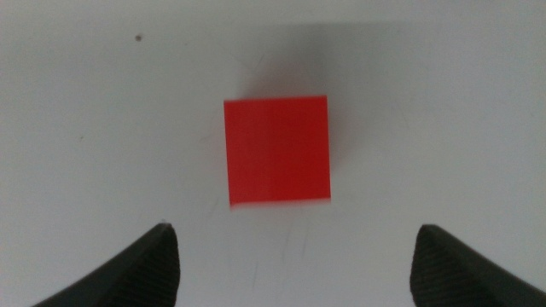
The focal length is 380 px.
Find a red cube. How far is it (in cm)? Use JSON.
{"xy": [277, 151], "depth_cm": 17.4}
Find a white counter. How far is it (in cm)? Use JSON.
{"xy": [101, 128], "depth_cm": 23.3}
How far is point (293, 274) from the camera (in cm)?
23.8
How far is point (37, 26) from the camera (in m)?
0.229
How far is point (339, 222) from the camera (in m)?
0.236
